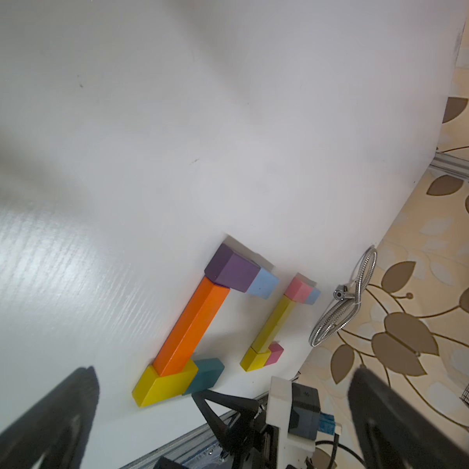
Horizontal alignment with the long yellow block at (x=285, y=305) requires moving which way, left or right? right
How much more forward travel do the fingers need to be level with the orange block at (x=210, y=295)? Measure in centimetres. Estimated 11.6 cm.
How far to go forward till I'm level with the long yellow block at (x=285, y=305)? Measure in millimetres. I'd say 235 mm.
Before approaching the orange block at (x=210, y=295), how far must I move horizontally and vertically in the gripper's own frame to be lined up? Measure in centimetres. Shift 1.2 cm left and 5.8 cm down.
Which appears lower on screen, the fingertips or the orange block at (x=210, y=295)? In the 2D image, the fingertips appear lower than the orange block at (x=210, y=295).
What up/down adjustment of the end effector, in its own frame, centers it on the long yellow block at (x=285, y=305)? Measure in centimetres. Move 17.2 cm down.
